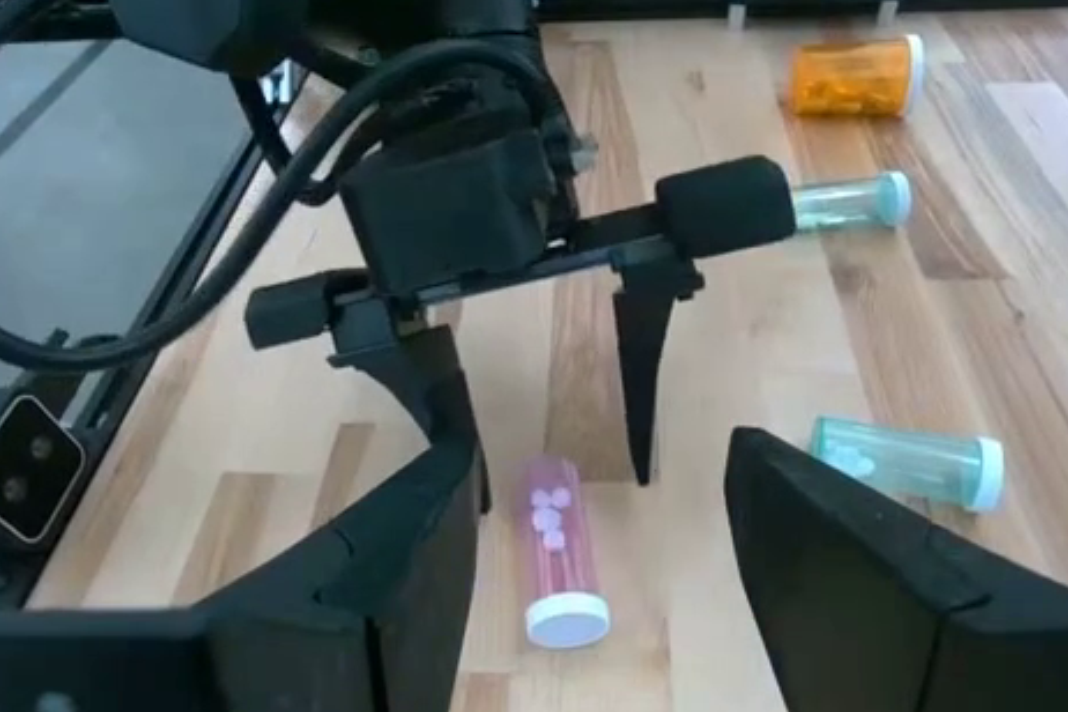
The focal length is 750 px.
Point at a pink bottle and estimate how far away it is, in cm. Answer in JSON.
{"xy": [567, 618], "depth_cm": 24.0}
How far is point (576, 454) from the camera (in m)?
0.301
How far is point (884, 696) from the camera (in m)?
0.065
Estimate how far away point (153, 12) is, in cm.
18.6
